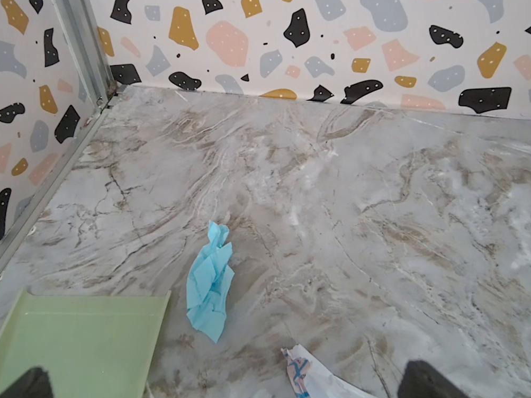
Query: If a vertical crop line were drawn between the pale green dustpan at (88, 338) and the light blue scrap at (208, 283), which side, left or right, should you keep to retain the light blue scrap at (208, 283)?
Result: Right.
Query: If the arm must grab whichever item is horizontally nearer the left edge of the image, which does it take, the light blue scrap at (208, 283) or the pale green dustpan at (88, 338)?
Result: The pale green dustpan.
